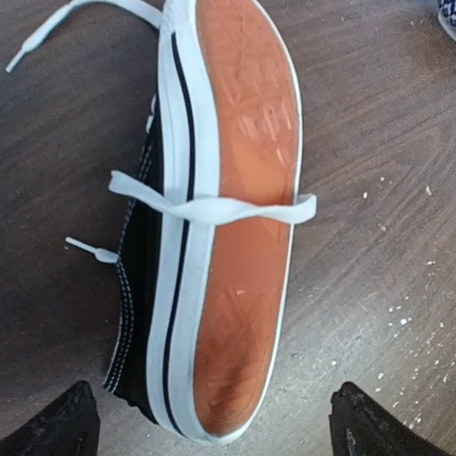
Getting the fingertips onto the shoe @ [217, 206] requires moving 0.0 centimeters to the right, 5.0 centimeters up and 4.5 centimeters forward.
